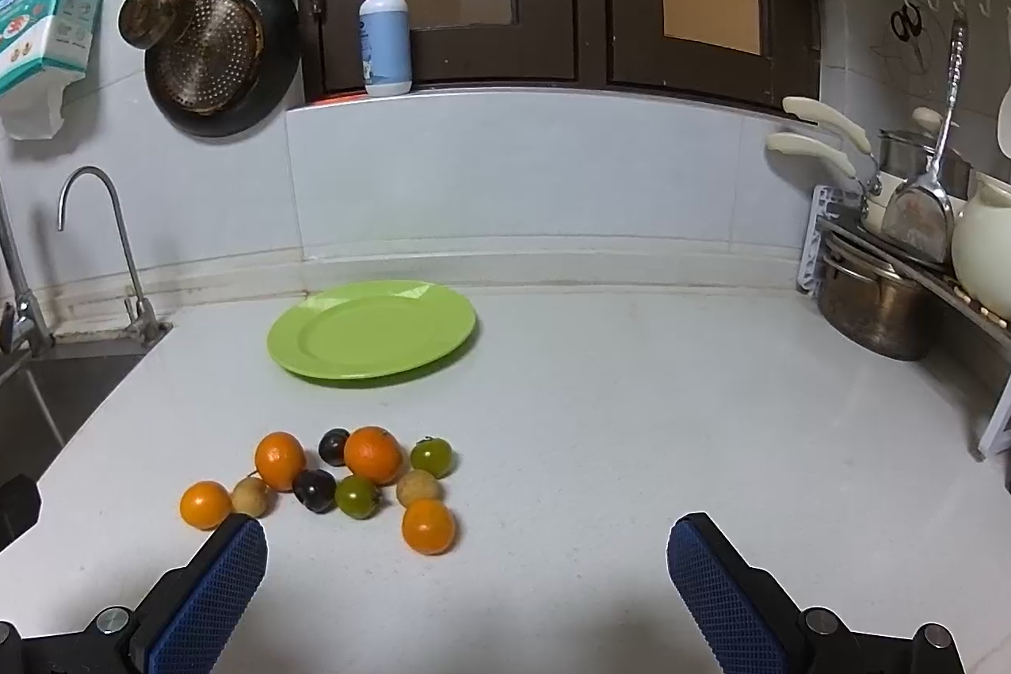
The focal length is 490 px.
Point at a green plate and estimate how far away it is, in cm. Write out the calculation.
Pixel: (379, 328)
Edge pixels: (268, 348), (474, 311)
Size in the image = √((474 − 268)² + (348 − 311)²) = 209 px
True size ≈ 21.5 cm
Distance = focal length × true size ÷ size in the image = 490 × 21.5 ÷ 209 = 50.4 cm
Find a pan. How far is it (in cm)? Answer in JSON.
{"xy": [224, 74], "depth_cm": 43.8}
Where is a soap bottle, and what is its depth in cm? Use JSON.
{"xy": [383, 17], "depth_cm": 45.1}
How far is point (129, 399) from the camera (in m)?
0.424
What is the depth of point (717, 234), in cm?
58.4
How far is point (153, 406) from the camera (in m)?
0.411
